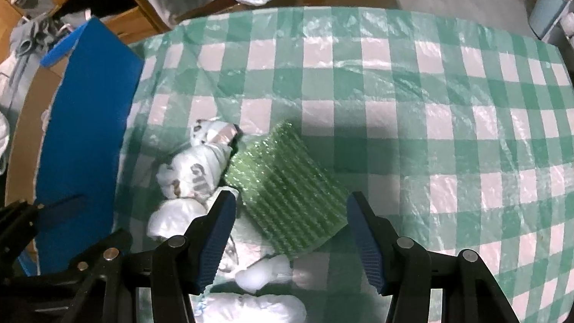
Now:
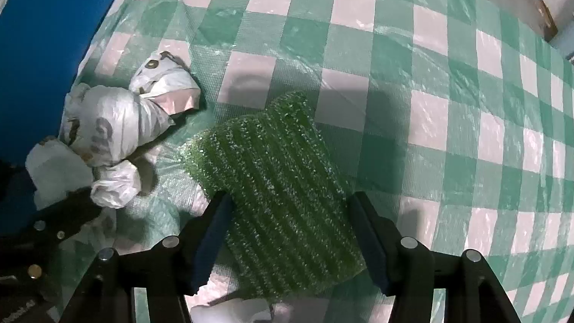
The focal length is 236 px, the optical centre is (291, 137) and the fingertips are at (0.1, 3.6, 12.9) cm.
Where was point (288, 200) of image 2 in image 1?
[291, 185]
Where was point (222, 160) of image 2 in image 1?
[248, 167]
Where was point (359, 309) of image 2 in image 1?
[358, 260]
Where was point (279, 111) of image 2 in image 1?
[277, 133]
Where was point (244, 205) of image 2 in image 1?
[264, 193]
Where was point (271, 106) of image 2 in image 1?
[272, 131]
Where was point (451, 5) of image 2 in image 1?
[391, 29]
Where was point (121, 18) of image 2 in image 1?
[158, 83]
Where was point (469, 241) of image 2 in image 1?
[434, 202]
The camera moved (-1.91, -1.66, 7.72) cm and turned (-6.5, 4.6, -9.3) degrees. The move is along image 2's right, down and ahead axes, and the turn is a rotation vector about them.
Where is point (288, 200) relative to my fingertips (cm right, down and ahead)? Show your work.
In image 1: (291, 185)
Lens distortion: small
Without the rotation = (291, 185) rotated by (6.5, -4.6, 9.3) degrees = (267, 156)
Shift in y = 156 − 200 = -44 px
Pixels from centre = 156 − 137 = 19 px
Depth = (focal length × move down − pixels from centre × move ahead) / shift = (236 × (-1.66) − 19 × 7.72) / (-44) = (-391.76 − 146.68) / (-44) = -538.44 / (-44) = 12.2 cm
Right of the camera = (x − centre x) × depth / focal length = (288 − 291) × 12.2 / 236 = -0.2 cm
Down from the camera = (y − centre y) × depth / focal length = (200 − 137) × 12.2 / 236 = 3.3 cm
Offset = (right, down, depth) − fingertips = (-0.2, 3.3, 12.2) − (0.1, 3.6, 12.9) = (-0.3, -0.3, -0.7) cm
Between the fingers? yes
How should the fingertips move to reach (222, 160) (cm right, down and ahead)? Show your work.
In image 1: (248, 167)
Lens distortion: small
Without the rotation = (248, 167) rotated by (6.5, -4.6, 9.3) degrees = (226, 132)
Shift in y = 132 − 160 = -28 px
Pixels from centre = 132 − 137 = -5 px
Depth = (focal length × move down − pixels from centre × move ahead) / shift = (236 × (-1.66) − (-5) × 7.72) / (-28) = (-391.76 − (-38.6)) / (-28) = -353.16 / (-28) = 12.6 cm
Right of the camera = (x − centre x) × depth / focal length = (222 − 291) × 12.6 / 236 = -3.7 cm
Down from the camera = (y − centre y) × depth / focal length = (160 − 137) × 12.6 / 236 = 1.2 cm
Offset = (right, down, depth) − fingertips = (-3.7, 1.2, 12.6) − (0.1, 3.6, 12.9) = (-3.8, -2.4, -0.3) cm
Between the fingers? no
